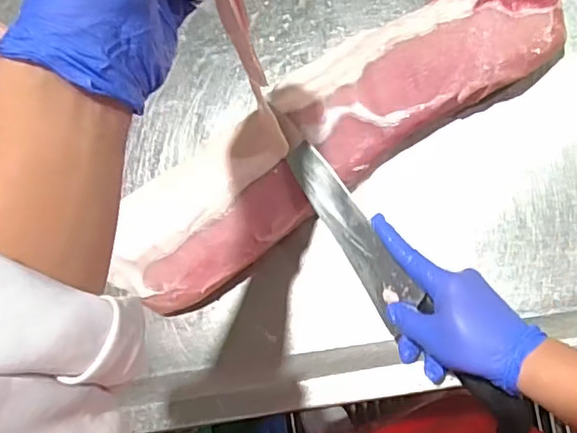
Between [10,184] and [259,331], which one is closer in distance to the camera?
[10,184]

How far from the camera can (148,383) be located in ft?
1.81

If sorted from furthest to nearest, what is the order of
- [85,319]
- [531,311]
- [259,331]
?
[259,331] → [531,311] → [85,319]

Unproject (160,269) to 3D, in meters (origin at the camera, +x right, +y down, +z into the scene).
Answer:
(-0.118, 0.049, 0.535)

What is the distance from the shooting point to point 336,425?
1247mm

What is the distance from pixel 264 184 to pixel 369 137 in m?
0.11

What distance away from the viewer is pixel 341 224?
492mm

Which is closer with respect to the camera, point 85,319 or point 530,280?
point 85,319

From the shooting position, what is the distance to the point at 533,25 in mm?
494

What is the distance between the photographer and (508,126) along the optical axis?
20.71 inches

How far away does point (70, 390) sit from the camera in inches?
9.72

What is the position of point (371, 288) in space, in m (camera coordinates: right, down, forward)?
(0.073, 0.063, 0.487)

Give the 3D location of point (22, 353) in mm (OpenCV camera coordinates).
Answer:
(-98, 51, 217)

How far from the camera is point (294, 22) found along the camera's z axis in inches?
23.46

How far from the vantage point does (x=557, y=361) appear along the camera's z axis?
382 millimetres

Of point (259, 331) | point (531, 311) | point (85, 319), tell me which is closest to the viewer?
point (85, 319)

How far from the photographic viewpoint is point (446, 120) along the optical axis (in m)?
0.52

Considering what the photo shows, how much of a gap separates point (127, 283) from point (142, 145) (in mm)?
151

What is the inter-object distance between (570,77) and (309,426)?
1028mm

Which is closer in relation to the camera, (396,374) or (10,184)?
(10,184)

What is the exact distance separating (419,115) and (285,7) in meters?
0.20

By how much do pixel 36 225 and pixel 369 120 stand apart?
1.090ft

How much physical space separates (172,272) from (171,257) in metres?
0.01
